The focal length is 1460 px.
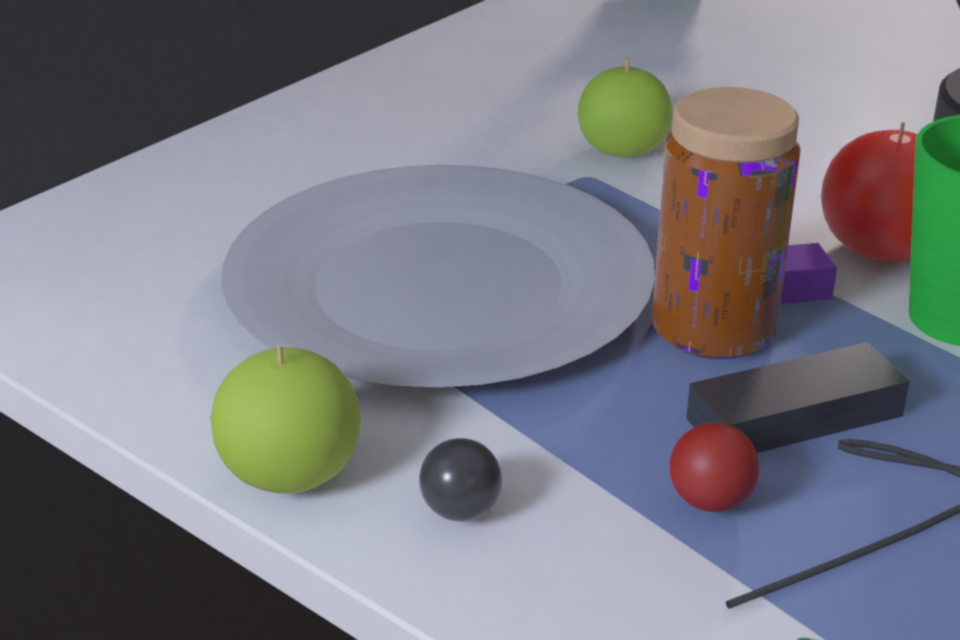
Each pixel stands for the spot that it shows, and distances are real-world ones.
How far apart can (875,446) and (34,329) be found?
473mm

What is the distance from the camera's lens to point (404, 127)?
107.0cm

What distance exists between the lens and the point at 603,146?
39.67 inches

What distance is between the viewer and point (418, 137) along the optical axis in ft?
3.464

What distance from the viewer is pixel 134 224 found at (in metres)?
0.947

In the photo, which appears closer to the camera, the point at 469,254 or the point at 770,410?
the point at 770,410

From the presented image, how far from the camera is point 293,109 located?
43.16 inches

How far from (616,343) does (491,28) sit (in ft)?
1.588

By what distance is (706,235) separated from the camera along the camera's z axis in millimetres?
770

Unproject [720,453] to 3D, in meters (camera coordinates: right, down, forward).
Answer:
(0.112, 0.062, 0.682)

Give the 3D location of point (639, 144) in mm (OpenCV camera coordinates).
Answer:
(109, -120, 1001)

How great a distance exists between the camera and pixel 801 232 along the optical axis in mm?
939

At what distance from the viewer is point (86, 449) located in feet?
2.535

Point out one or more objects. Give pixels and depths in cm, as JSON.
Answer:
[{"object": "ball", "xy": [460, 479], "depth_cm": 67.7}]

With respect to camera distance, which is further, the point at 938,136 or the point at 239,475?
the point at 938,136

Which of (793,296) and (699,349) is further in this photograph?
(793,296)

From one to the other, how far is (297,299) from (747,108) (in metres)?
0.280

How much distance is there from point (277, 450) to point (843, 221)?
392 mm
